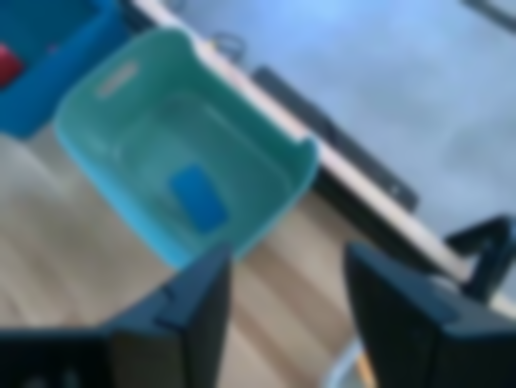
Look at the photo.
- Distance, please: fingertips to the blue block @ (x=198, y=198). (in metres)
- ~0.240 m.
